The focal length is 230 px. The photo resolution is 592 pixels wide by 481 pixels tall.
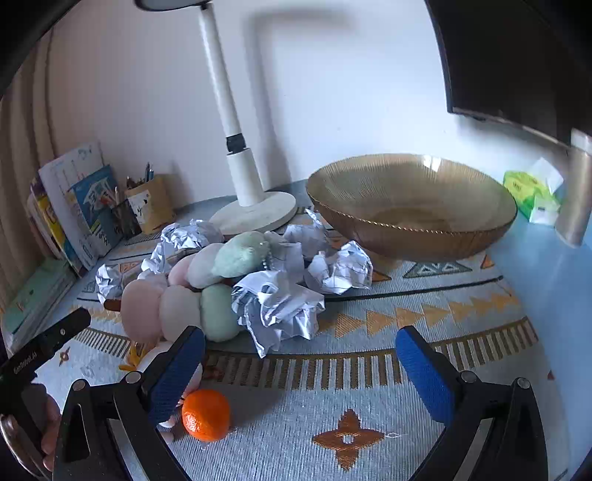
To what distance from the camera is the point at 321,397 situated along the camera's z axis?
0.405 ft

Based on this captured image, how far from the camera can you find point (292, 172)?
1.432 feet

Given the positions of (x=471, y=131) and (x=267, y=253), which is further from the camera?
(x=471, y=131)

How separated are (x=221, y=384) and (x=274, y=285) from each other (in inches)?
3.30

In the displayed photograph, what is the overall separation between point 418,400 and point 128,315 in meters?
0.22

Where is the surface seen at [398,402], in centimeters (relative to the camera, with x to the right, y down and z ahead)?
(6.2, 8.9, 10.8)

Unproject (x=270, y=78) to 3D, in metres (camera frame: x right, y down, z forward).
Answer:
(-0.050, -0.322, 0.317)

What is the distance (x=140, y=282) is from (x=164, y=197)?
1.143ft

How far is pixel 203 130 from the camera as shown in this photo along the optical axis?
0.40 meters

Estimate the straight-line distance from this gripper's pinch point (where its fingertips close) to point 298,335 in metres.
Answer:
0.04

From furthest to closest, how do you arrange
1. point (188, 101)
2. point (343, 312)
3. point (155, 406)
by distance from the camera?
point (188, 101)
point (343, 312)
point (155, 406)

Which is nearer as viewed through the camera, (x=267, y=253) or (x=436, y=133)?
(x=267, y=253)

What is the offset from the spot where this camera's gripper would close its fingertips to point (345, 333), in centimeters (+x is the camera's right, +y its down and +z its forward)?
(3.4, 2.1, 3.1)

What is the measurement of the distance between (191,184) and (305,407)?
0.52m

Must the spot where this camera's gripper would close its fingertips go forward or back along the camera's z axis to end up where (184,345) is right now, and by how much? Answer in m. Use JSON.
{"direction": "back", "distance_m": 0.045}

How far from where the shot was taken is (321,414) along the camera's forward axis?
0.11m

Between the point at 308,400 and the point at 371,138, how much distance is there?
0.42 metres

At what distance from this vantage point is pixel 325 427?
4.18 inches

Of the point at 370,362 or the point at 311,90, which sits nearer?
the point at 370,362

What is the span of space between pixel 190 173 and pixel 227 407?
1.631 ft

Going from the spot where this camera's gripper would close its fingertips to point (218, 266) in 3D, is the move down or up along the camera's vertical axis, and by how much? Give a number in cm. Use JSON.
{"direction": "up", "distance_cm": 2.8}

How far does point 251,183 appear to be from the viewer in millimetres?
366

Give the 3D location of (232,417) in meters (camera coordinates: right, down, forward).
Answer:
(-0.043, 0.106, 0.118)

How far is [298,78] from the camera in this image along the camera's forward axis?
1.030 feet

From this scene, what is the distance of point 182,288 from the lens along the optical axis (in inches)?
6.59

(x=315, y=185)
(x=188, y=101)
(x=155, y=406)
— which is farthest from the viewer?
(x=188, y=101)

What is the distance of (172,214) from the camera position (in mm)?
451
